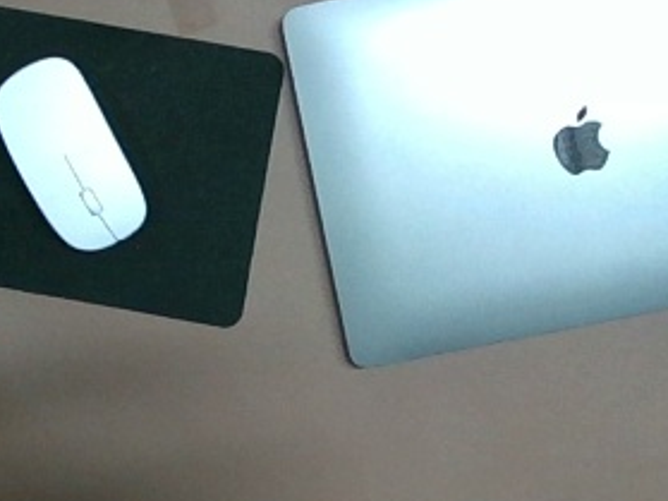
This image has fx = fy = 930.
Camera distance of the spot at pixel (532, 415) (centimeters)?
Approximately 55.7 centimeters.

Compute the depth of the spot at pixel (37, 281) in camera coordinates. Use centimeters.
Approximately 54.3 centimeters.

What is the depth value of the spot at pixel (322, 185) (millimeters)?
Approximately 533 millimeters.

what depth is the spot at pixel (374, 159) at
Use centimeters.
Approximately 53.1 centimeters.

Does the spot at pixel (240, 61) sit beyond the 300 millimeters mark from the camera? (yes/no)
Yes.

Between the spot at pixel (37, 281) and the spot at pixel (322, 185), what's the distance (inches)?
Approximately 7.0 inches.

